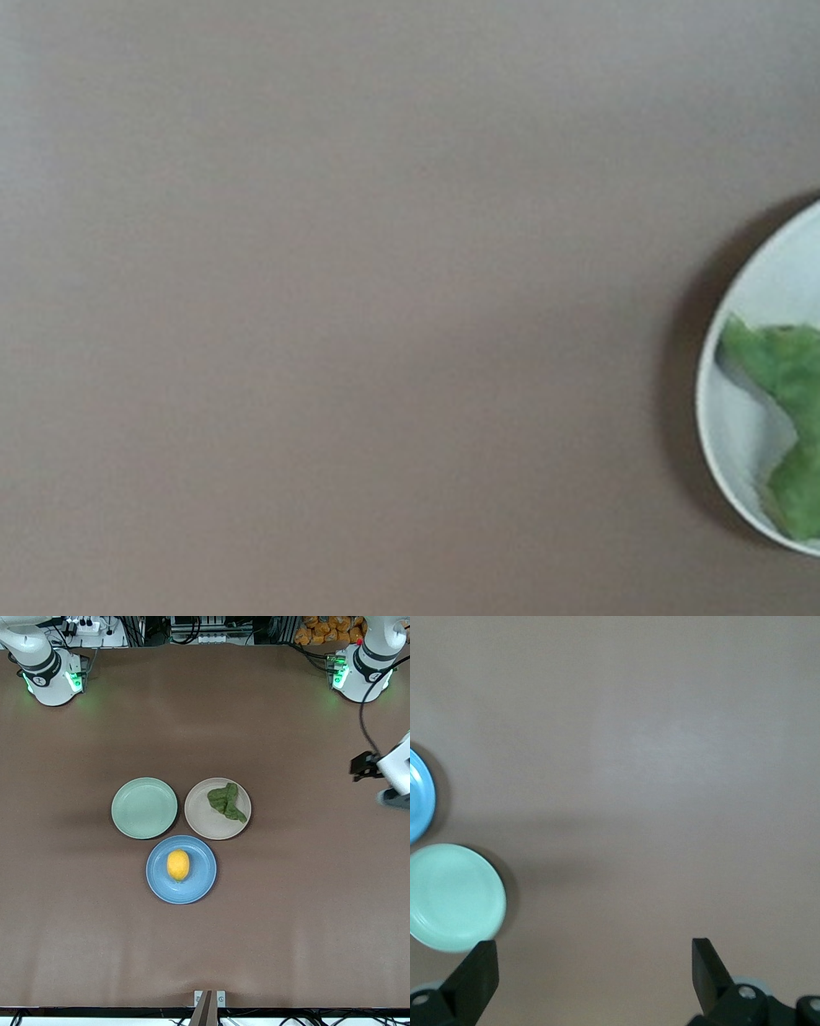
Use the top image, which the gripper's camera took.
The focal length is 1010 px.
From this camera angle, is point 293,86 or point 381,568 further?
point 381,568

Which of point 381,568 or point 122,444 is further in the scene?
point 381,568

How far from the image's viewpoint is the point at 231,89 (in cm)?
46.9

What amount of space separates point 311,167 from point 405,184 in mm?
45

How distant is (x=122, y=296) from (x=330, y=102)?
5.27 inches

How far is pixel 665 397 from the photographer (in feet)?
1.747

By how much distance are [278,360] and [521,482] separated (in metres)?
0.144

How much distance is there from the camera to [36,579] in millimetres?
499

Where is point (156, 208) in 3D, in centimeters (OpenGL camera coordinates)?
(-12.0, 4.7, -47.3)

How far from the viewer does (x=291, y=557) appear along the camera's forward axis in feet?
1.699

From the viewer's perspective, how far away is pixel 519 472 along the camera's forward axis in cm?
52.8

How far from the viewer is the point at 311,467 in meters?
0.510

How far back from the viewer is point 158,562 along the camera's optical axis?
50.7cm

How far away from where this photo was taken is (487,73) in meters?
0.487

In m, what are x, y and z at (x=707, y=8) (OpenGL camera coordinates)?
(0.135, 0.135, -0.498)

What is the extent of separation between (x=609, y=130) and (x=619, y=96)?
1.6cm

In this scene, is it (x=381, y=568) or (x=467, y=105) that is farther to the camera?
(x=381, y=568)

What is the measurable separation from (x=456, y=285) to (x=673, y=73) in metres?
0.139

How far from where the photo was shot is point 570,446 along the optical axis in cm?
53.0

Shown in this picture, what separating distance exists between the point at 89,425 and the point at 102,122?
0.482 feet

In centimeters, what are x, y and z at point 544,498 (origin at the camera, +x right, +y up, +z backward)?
(7.0, -10.1, -53.3)
